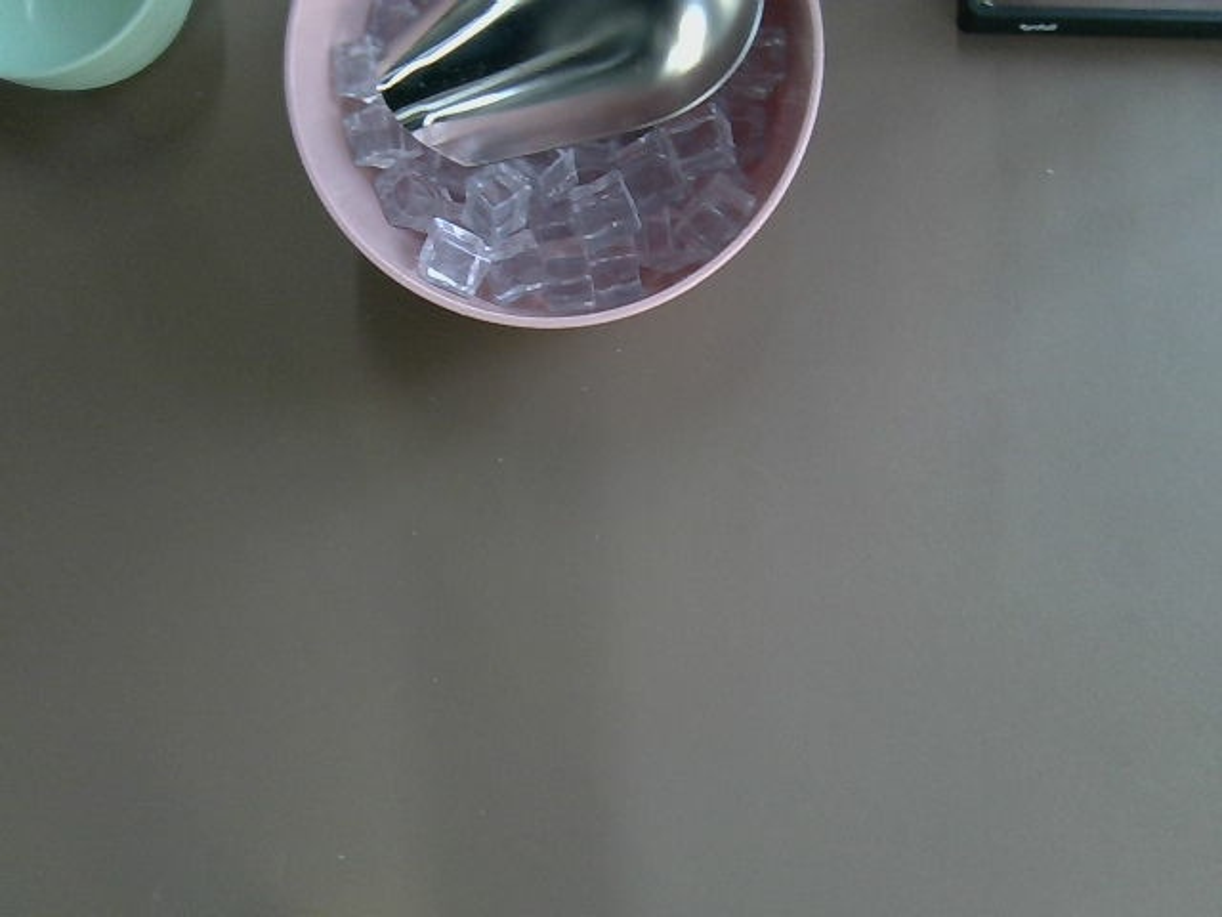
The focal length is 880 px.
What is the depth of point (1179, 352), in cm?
40.7
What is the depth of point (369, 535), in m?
0.429
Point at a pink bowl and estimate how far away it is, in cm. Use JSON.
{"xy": [375, 239], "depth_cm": 35.6}
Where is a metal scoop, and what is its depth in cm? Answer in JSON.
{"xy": [503, 77], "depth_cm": 34.2}
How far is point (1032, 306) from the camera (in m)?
0.412
